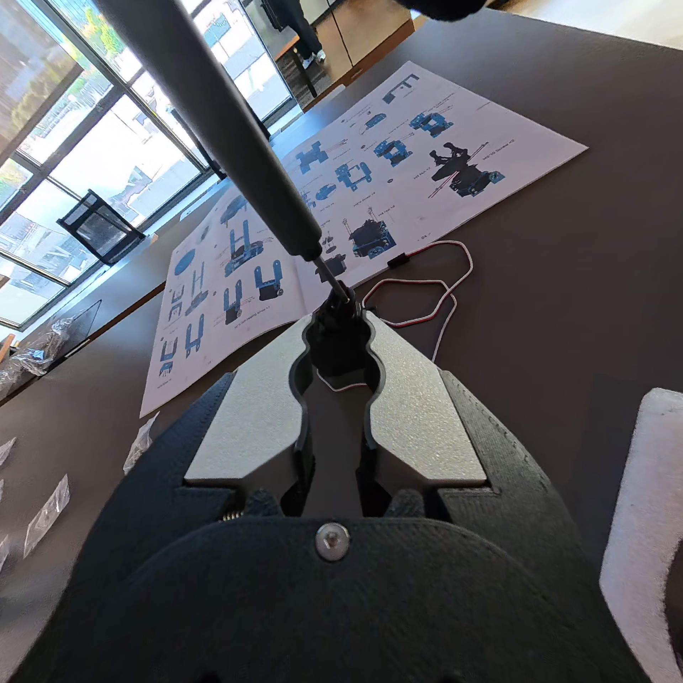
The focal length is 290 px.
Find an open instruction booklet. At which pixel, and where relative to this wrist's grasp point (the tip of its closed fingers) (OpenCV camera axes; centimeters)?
(369, 177), offset (2.8, -14.3, 12.2)

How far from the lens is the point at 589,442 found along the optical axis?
0.115 metres

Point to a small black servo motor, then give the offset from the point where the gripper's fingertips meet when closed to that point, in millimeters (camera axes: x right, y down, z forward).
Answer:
(334, 347), offset (-3, 18, 2)

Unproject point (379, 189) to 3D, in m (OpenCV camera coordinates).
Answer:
(0.034, -0.137, 0.260)

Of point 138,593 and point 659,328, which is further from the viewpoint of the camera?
point 659,328

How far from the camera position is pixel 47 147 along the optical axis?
2.618m

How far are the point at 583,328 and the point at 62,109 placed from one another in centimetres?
394.3

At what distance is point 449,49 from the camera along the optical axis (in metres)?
0.312

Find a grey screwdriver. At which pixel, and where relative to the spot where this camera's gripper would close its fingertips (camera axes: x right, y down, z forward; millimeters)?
(236, 129), offset (-28, -43, -75)

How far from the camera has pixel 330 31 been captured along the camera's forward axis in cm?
296.6

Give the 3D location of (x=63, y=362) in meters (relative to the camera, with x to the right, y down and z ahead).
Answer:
(-0.458, 0.034, 0.472)

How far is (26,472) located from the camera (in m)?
0.353

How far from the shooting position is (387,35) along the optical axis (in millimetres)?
2015

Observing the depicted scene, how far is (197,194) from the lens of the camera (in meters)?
2.918

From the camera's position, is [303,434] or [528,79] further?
[528,79]

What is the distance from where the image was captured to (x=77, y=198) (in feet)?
9.800

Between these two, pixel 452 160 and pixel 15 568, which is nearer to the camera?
pixel 452 160

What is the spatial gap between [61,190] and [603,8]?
15.160 ft

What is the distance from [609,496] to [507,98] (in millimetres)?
284

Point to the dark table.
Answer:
[554,258]

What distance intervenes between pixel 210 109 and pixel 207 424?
0.083 meters
